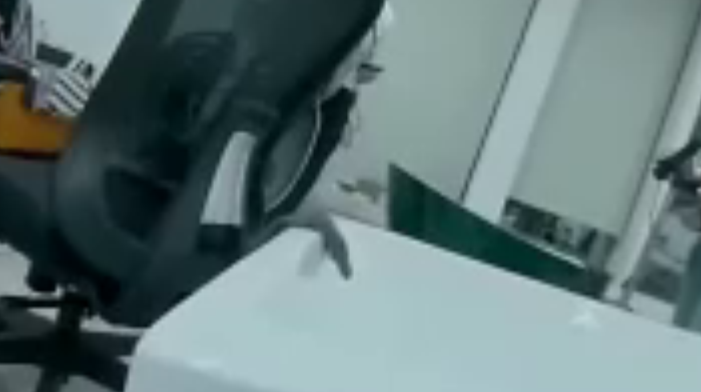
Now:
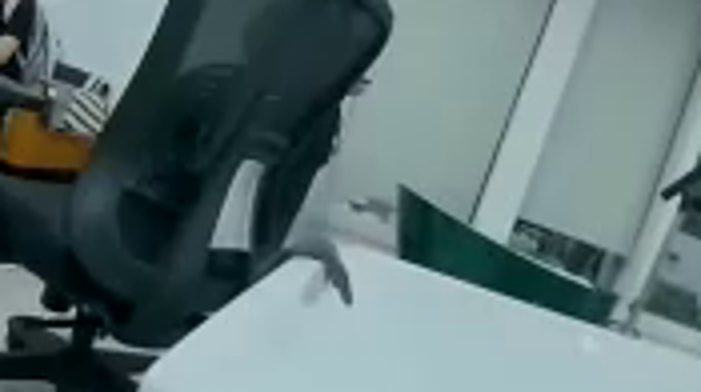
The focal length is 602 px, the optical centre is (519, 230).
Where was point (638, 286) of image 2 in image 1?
[630, 265]
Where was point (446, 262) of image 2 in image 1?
[441, 236]
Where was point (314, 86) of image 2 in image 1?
[306, 55]
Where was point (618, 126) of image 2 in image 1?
[610, 104]
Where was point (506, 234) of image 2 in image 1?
[497, 213]
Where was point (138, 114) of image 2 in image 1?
[124, 84]
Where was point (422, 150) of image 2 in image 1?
[412, 128]
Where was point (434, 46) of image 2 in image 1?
[424, 23]
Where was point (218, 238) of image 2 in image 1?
[209, 212]
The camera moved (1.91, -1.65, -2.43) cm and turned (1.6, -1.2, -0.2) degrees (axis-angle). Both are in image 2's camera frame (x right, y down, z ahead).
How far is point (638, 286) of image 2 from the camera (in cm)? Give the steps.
In image 1: (630, 265)
Lens distortion: small
Corrected for the turn = (630, 265) rotated by (-1.6, 1.2, 0.2) degrees = (643, 282)
Disparity in x = 643 - 638 = 5 px, too small to triangulate
Depth by eye ≈ 351.3 cm
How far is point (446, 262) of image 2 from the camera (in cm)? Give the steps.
In image 1: (441, 236)
Lens distortion: small
Corrected for the turn = (441, 236) rotated by (-1.6, 1.2, 0.2) degrees = (454, 253)
Disparity in y = 253 - 262 = -9 px, too small to triangulate
Depth by eye ≈ 253.2 cm
